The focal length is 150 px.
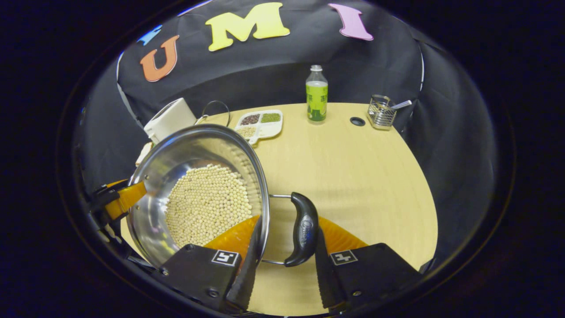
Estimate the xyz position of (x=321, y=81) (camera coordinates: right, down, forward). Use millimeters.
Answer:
(104, -253, 320)

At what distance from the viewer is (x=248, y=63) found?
17.46 inches

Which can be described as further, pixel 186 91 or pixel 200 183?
pixel 186 91

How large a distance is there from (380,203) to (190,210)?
374 mm

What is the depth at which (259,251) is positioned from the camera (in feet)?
0.294

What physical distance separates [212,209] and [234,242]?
0.116 meters

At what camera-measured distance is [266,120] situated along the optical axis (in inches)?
18.33

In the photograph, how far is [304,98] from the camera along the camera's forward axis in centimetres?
61.3

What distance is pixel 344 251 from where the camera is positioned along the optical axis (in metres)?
0.065

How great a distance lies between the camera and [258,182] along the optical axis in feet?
0.415

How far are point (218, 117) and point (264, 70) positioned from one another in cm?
30.8

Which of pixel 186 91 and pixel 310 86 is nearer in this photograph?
pixel 310 86

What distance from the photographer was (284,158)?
0.371 m

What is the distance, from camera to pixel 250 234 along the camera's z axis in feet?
0.322

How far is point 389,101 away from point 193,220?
67.4 cm

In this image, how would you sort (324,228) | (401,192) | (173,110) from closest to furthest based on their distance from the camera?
(324,228) → (401,192) → (173,110)

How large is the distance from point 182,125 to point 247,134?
32.1 centimetres

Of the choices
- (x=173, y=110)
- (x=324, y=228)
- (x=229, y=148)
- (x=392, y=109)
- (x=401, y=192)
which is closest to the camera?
(x=324, y=228)

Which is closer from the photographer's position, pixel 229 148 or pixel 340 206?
pixel 229 148

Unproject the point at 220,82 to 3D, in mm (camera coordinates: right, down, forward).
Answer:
(-287, -410, 497)

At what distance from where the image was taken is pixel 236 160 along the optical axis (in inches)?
7.36

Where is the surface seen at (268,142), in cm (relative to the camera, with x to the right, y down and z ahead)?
(-4.5, -6.8, 41.6)

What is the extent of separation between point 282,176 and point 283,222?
0.122 m
